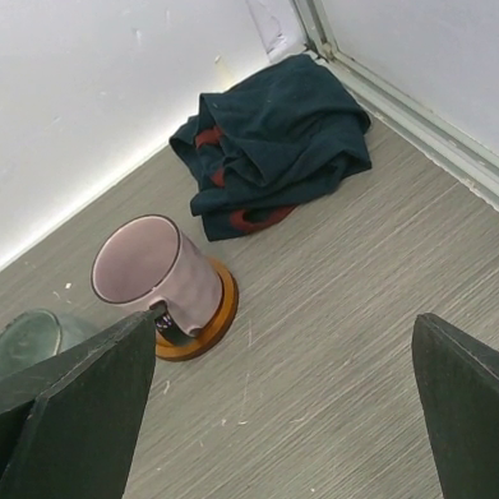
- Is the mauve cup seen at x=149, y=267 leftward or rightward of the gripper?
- Left.
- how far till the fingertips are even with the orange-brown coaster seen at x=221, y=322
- 17.1 cm.
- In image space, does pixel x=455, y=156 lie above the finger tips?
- Yes.
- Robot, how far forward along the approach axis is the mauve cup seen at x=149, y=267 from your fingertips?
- 21.0 cm.
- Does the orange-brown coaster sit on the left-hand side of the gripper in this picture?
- Yes.
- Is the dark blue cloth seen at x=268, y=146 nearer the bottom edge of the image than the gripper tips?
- No.
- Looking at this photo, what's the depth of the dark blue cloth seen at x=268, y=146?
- 47.3 cm.
